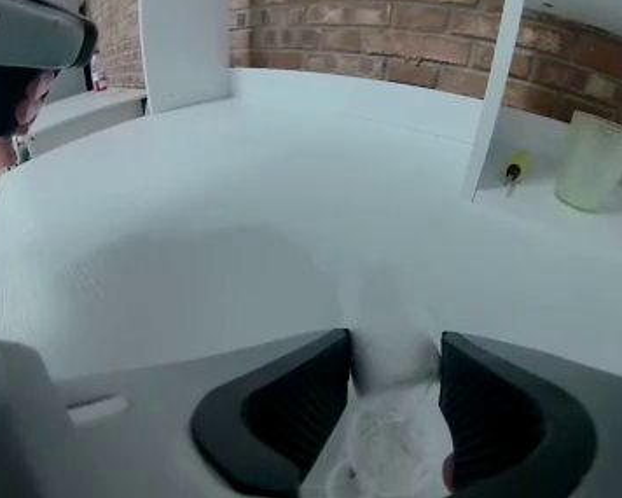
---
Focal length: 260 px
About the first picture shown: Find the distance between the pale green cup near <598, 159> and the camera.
That's 14.6 cm.
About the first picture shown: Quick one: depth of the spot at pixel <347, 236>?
I'd estimate 21.6 cm.
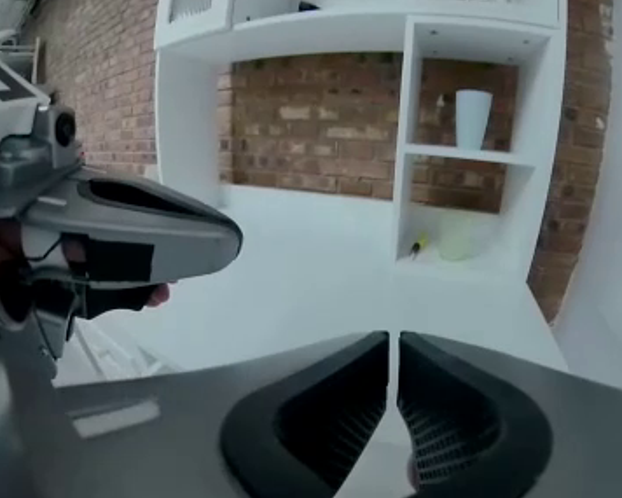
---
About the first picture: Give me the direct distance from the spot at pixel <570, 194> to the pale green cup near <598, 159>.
Looks like 5.1 cm.
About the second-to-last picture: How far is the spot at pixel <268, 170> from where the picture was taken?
I'd say 31.9 cm.
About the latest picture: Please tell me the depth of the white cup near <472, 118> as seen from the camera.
The camera is 42.2 cm from the white cup near <472, 118>.
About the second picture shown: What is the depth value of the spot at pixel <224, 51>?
Maybe 66.7 cm.
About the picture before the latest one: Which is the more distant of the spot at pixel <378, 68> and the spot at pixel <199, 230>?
The spot at pixel <378, 68> is deeper.
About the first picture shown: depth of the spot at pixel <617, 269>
Around 13.3 cm.
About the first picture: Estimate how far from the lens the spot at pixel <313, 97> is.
It's about 53.6 cm away.
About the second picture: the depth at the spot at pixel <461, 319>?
Approximately 38.0 cm.
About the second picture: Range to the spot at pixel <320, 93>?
I'd estimate 77.6 cm.
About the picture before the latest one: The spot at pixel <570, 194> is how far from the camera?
Roughly 18.7 cm from the viewpoint.
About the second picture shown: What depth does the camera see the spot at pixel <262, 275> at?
Roughly 56.6 cm.
